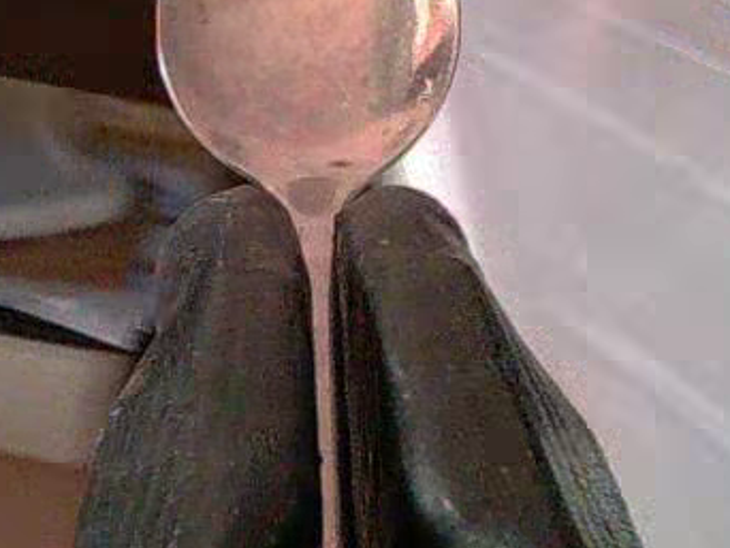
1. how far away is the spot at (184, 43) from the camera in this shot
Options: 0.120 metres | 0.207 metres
0.120 metres
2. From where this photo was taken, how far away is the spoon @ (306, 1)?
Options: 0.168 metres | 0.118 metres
0.118 metres
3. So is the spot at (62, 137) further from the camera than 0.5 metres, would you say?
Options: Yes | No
Yes
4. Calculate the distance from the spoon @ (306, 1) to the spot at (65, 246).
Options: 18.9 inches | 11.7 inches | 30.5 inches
30.5 inches
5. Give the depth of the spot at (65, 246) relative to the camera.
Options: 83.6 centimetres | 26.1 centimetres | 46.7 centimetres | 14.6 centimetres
83.6 centimetres
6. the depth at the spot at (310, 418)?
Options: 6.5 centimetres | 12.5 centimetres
6.5 centimetres
